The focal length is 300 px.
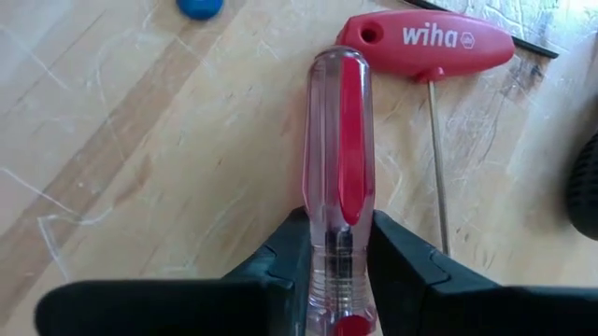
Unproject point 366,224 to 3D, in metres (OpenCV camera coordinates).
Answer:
(0.019, 0.016, 0.090)

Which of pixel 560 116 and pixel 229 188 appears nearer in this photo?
pixel 229 188

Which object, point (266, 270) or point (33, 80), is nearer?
point (266, 270)

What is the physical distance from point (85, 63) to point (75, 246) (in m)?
0.06

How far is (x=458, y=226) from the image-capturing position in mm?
116

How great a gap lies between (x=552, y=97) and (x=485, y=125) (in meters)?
0.04

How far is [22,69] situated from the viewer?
9.0cm

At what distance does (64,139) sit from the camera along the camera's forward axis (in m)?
0.09

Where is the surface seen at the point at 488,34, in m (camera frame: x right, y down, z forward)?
(0.071, -0.052, 0.114)

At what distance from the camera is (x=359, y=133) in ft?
0.31

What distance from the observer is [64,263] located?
87 mm

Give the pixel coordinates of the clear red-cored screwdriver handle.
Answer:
[338,159]

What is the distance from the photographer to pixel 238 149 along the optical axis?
0.10 m

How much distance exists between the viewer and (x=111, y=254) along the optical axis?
0.296 feet

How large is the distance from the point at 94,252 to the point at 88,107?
0.145ft

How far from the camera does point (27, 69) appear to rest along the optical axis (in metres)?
0.09

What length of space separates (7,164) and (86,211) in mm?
25

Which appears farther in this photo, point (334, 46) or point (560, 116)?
point (560, 116)
